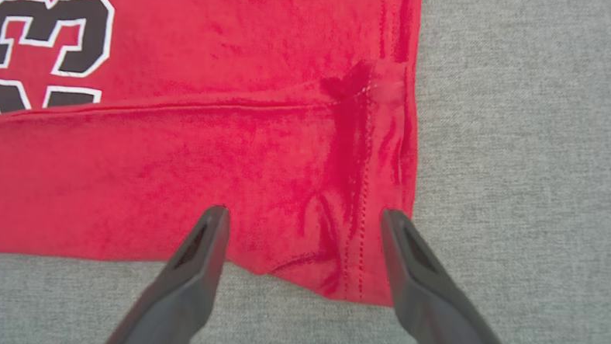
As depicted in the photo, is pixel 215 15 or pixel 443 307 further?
pixel 215 15

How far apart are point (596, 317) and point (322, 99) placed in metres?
0.133

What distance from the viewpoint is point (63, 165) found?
0.545 feet

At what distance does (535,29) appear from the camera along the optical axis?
6.59 inches

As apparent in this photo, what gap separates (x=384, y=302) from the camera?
0.463 ft

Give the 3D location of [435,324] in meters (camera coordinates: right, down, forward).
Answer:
(0.025, 0.029, 0.072)

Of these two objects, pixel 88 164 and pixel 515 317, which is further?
pixel 88 164

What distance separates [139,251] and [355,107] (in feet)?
0.353

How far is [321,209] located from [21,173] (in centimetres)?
13.9

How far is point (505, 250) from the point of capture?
147 millimetres

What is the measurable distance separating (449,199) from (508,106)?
1.84 inches

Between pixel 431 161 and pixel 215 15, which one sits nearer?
pixel 431 161

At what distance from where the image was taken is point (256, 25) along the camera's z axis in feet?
0.579

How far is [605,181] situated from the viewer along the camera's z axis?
0.491ft

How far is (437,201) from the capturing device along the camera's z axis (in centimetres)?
15.3

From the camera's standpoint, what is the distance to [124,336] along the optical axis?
0.209 feet

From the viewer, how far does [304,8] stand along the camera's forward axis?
17.6cm

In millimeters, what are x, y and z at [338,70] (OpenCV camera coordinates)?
(14, -44, 166)

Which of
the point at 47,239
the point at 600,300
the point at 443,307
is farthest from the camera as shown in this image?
the point at 47,239

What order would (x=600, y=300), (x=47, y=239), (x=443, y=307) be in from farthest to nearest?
(x=47, y=239)
(x=600, y=300)
(x=443, y=307)

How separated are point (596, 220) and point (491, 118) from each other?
5.5 cm

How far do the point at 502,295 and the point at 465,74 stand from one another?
91 millimetres

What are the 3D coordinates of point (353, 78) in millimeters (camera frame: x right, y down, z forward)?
(19, -38, 156)
